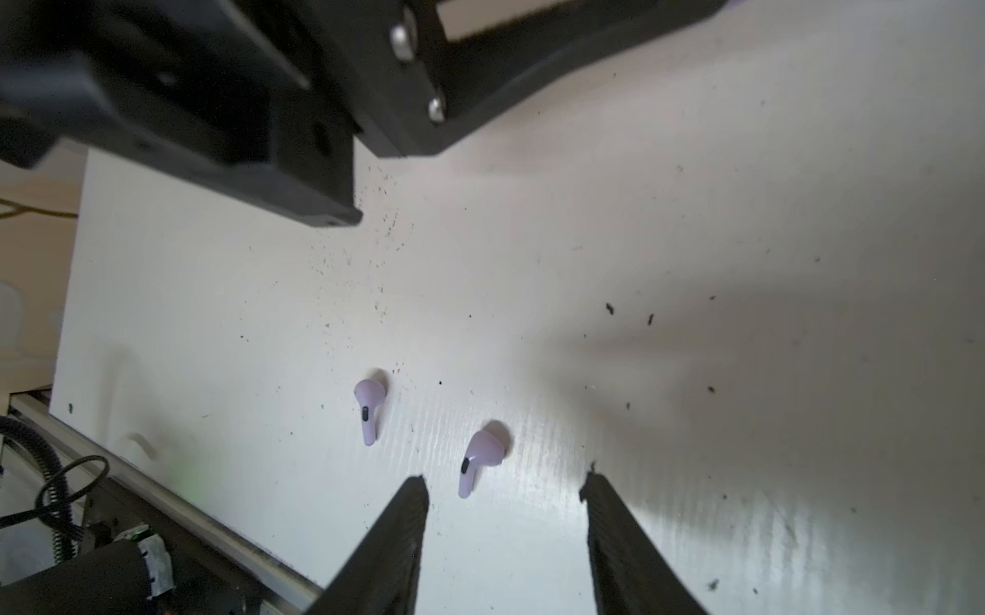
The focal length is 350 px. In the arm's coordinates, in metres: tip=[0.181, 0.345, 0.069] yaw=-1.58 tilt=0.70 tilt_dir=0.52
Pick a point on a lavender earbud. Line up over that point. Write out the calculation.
Lavender earbud: at (371, 393)
Spot straight below the gripper: (555, 438)
Offset right in the image ≈ -0.093 m
Offset up in the image ≈ 0.015 m
Image right, in the arm's axes = (cos(yaw), sin(yaw)) = (cos(-1.58), sin(-1.58)) = (-0.009, -1.000)
Image up, in the arm's axes = (-sin(yaw), cos(yaw)) = (1.000, -0.009)
Move = offset right * image right + offset up * image up = -0.093 * (-0.009, -1.000) + 0.015 * (1.000, -0.009) = (0.016, 0.093) m
New position = tip + move = (0.181, 0.345) + (0.016, 0.093) = (0.197, 0.438) m
Distance to move = sqrt(0.016^2 + 0.093^2) = 0.094 m
Lined up already (within 0.02 m)? 0.094 >= 0.02, so no
